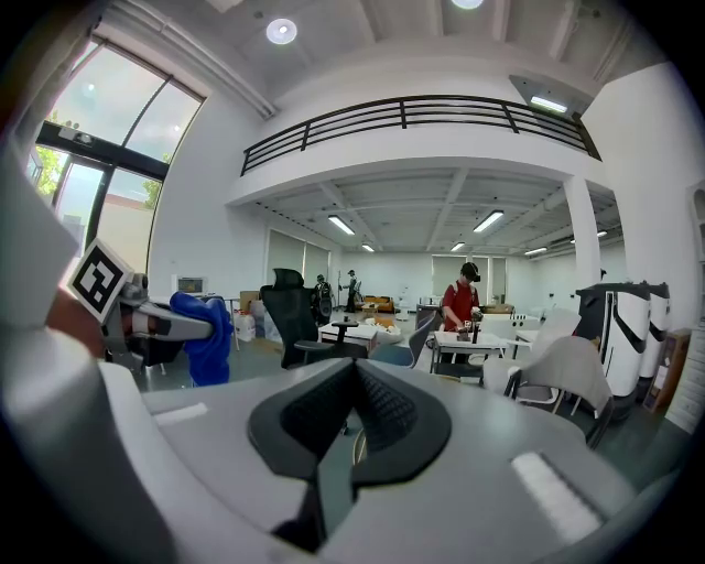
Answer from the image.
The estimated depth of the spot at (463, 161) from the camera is 135 cm.
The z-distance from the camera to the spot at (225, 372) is 18 cm.
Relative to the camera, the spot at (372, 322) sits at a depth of 382 cm.
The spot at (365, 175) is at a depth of 222 cm.
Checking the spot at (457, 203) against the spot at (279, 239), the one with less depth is the spot at (457, 203).
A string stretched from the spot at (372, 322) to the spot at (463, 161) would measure 342 cm.
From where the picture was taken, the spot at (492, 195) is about 218 cm away.
